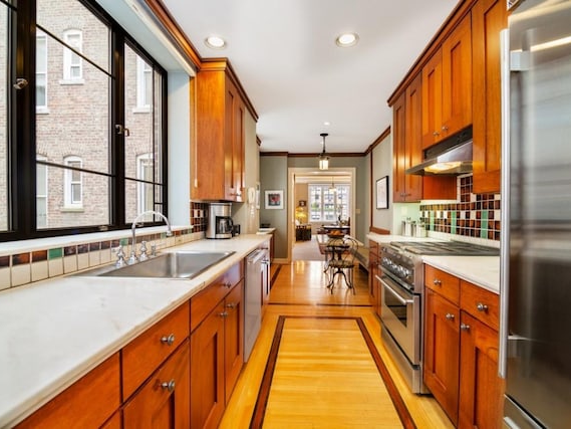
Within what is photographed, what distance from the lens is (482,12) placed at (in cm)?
163

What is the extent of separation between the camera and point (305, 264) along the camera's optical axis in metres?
6.25

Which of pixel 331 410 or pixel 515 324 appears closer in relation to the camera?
pixel 515 324

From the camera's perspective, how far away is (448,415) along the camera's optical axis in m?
1.51

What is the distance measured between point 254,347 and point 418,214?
7.76 ft

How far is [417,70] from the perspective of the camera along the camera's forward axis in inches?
98.7

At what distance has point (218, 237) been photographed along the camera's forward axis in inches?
118

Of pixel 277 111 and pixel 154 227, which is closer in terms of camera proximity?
pixel 154 227

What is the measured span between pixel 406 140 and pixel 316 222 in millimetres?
11239

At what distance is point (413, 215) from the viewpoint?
3.34 metres

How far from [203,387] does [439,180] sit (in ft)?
8.07

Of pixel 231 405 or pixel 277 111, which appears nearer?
pixel 231 405

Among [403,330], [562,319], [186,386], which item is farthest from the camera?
[403,330]

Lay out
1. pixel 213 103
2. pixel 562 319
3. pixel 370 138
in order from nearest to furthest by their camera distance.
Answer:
pixel 562 319, pixel 213 103, pixel 370 138

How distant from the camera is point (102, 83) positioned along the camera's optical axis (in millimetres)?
1976

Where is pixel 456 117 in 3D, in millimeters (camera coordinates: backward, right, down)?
(-1918, 1194, -680)

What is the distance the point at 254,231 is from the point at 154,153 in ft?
6.72

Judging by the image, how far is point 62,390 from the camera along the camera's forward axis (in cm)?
52

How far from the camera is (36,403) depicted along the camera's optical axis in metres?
0.47

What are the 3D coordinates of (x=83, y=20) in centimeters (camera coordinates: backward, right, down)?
(-184, -128, -123)

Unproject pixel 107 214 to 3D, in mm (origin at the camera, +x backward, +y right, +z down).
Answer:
(-1993, -1224, 0)

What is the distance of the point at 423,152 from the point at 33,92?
8.93 ft

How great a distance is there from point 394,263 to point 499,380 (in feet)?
3.77
